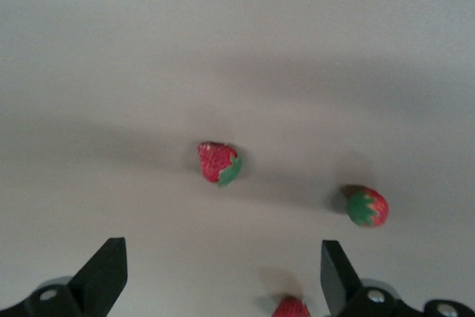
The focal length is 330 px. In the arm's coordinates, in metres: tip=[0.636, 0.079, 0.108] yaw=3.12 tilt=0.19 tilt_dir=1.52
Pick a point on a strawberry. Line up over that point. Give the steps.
Strawberry: at (221, 161)
Spot straight below the gripper: (233, 170)
Offset right in the picture ≈ -0.009 m
Offset up in the picture ≈ 0.007 m
Picture right, in the arm's axes = (cos(yaw), sin(yaw)) = (cos(3.12), sin(3.12)) = (-1.000, 0.022)
Picture up, in the arm's axes = (-sin(yaw), cos(yaw)) = (-0.022, -1.000)
Move = offset right × picture right + offset up × picture up = -0.009 × (-1.000, 0.022) + 0.007 × (-0.022, -1.000) = (0.009, -0.007) m
Goal = tip + move = (0.636, 0.079) + (0.009, -0.007) = (0.645, 0.072) m
Length of the move = √(0.009² + (-0.007)²) = 0.011 m
Lined up to begin with (within 0.02 m)? 0.011 < 0.02, so yes
